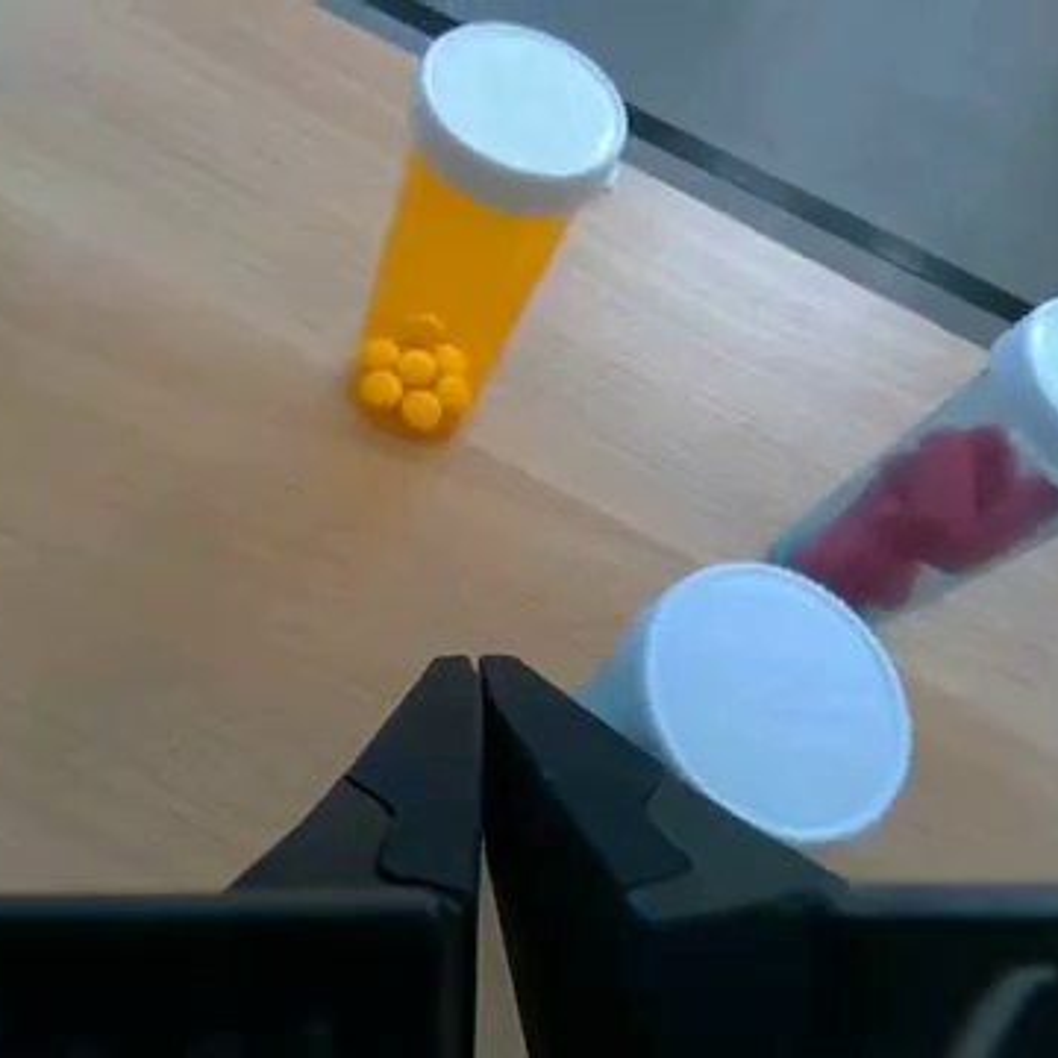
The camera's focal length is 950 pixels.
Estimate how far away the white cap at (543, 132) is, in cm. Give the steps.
Real size ≈ 2.6 cm
Edge pixels: (421, 70), (615, 168)
Apparent size = √((615 - 421)² + (168 - 70)²) = 217 px
Depth = focal length · real size / apparent size = 950 · 2.6 / 217 = 11.4 cm
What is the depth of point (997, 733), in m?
0.166
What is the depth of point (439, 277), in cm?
13.3
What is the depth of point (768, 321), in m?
0.199
